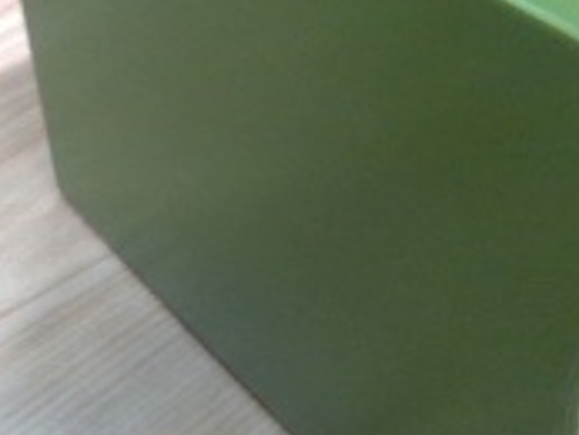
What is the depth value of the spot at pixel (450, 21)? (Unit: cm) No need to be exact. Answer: About 7 cm
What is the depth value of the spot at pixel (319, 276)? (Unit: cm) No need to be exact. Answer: About 12 cm
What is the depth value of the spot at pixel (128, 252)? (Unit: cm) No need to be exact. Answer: About 20 cm
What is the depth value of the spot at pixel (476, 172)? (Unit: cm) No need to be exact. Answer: About 8 cm
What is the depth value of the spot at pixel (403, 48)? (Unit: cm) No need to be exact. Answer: About 8 cm
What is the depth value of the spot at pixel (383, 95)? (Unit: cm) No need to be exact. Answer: About 9 cm
